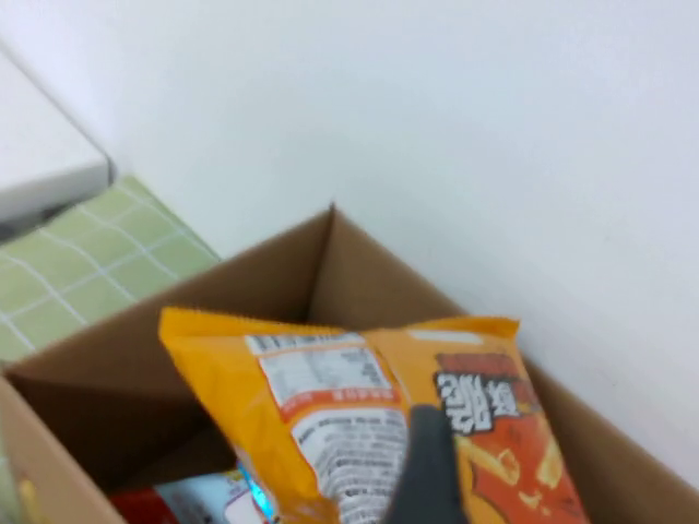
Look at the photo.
does the spot at pixel (455, 78) exceed 48 centimetres in distance from the camera
Format: JSON
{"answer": false}
how far away is the spot at pixel (28, 252) from the spot at pixel (260, 22)
Use cm. Format: JSON
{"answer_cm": 24.8}
Calculate the distance from the spot at pixel (167, 63) to the spot at pixel (455, 78). Use cm. Format: JSON
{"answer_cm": 25.3}
Okay, the spot at pixel (28, 252) versus the spot at pixel (685, 210): which one's closer to the camera? Format: JSON
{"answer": "spot at pixel (685, 210)"}
How distant is the spot at pixel (685, 210) from the spot at pixel (74, 276)? Use cm. Format: JSON
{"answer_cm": 40.6}
Depth to the spot at pixel (260, 22), please. Use cm. Format: JSON
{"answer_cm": 41.0}
Is the gap between the camera and the spot at pixel (74, 276) smaller than 20 centimetres? Format: JSON
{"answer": false}
Give me the depth of the spot at pixel (167, 63). Use cm. Format: JSON
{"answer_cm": 49.2}
